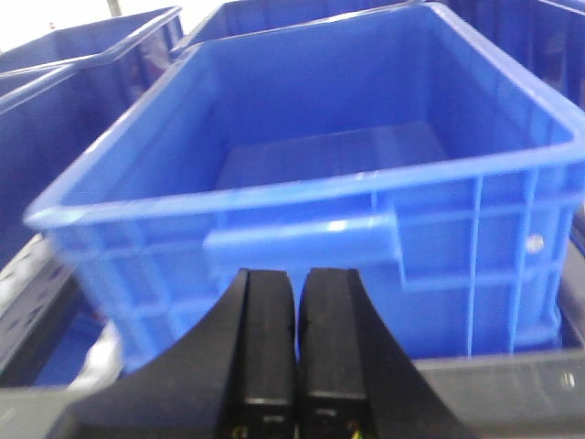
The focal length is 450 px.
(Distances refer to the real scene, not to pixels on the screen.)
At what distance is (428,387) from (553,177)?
20.2 cm

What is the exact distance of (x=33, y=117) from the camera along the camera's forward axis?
58.8 centimetres

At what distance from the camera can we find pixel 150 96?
1.473 ft

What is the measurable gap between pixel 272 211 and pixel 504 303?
157 mm

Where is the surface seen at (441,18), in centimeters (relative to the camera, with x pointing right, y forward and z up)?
(17.6, 49.9, 19.8)

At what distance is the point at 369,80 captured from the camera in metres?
0.610

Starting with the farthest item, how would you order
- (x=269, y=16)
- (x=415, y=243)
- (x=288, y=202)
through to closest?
(x=269, y=16), (x=415, y=243), (x=288, y=202)

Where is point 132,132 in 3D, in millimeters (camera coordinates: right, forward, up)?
(-128, 390, 58)

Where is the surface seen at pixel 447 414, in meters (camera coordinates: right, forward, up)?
(0.025, 0.069, -0.033)

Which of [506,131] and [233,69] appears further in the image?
[233,69]

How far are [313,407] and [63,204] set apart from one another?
9.93 inches

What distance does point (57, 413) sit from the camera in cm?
31.0

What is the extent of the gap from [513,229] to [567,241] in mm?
37

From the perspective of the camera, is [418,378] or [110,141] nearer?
[418,378]

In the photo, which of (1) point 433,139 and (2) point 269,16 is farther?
(2) point 269,16

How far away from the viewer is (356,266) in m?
0.262

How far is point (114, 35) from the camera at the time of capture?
3.507ft

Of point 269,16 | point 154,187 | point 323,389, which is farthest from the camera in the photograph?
point 269,16

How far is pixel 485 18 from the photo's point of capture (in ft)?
2.190

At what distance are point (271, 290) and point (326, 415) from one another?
0.037 m

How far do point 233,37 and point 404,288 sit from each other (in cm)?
44.7

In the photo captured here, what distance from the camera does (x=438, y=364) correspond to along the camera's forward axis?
0.903 feet

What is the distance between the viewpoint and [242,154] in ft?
2.168
